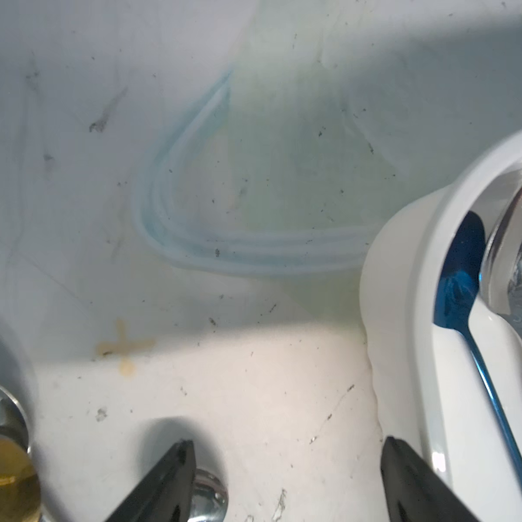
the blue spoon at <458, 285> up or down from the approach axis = up
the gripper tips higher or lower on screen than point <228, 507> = higher
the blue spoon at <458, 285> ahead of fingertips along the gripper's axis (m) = 0.048
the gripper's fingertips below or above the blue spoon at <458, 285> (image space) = below
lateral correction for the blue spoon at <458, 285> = right
